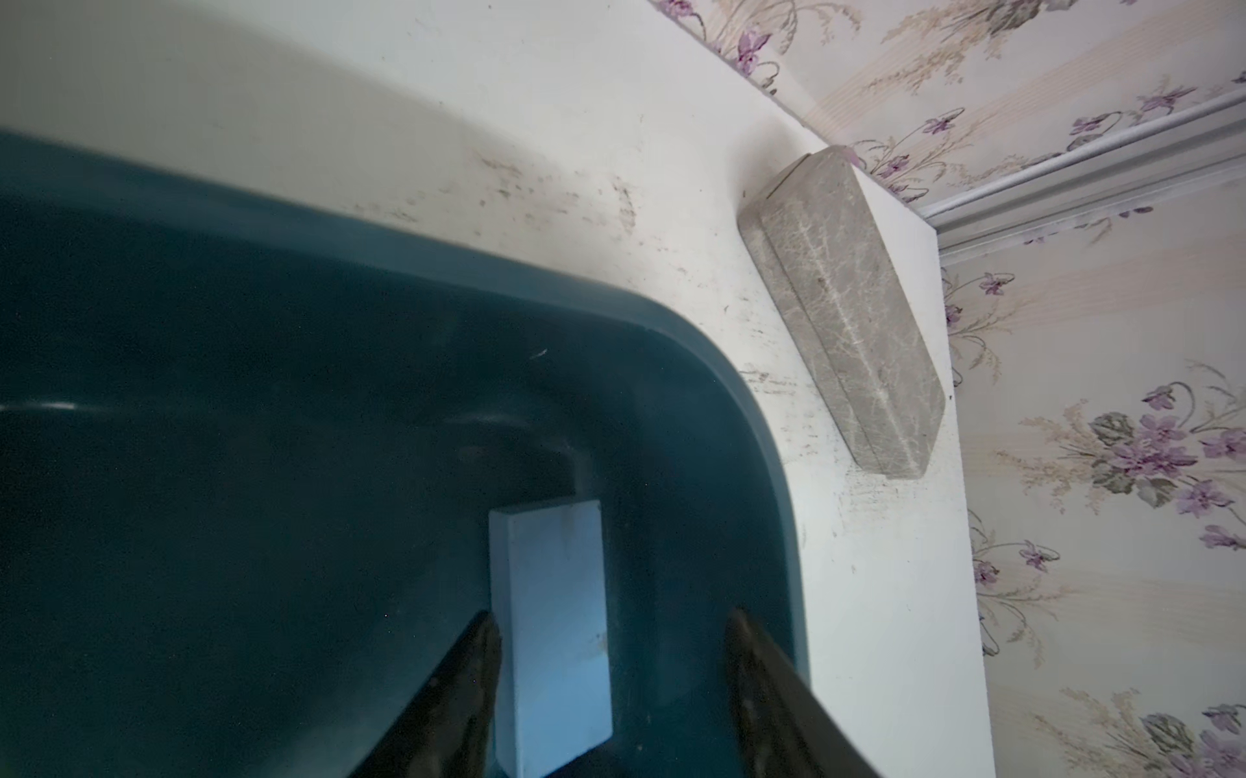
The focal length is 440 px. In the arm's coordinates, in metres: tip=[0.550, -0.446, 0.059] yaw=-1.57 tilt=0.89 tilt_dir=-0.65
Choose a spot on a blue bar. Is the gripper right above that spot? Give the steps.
Blue bar: at (549, 627)
Where the gripper would land: (558, 603)
Offset right in the picture ≈ -0.002 m
Offset up in the picture ≈ -0.005 m
Picture right, in the arm's axes = (cos(yaw), sin(yaw)) = (cos(-1.57), sin(-1.57)) = (0.001, -1.000)
Picture up, in the arm's axes = (-sin(yaw), cos(yaw)) = (1.000, 0.001)
Move = offset right · picture right + offset up · picture up = -0.002 · (0.001, -1.000) + (-0.005) · (1.000, 0.001) = (-0.005, 0.002) m
New position = tip + move = (0.550, -0.446) + (-0.005, 0.002) = (0.545, -0.444) m
Distance to move = √((-0.005)² + 0.002²) = 0.005 m
Lined up (within 0.02 m)? 0.005 < 0.02, so yes
